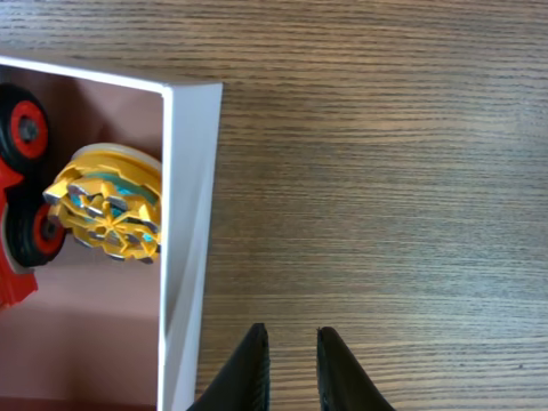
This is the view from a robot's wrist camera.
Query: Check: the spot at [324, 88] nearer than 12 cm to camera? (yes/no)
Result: No.
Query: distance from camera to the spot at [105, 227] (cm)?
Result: 14.8 cm.
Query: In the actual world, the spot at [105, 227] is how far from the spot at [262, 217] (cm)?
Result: 7.1 cm.
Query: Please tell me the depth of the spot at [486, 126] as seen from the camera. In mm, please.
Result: 174 mm.
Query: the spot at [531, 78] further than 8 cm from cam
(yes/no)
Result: Yes.
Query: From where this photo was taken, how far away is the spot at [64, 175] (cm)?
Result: 14.6 cm.
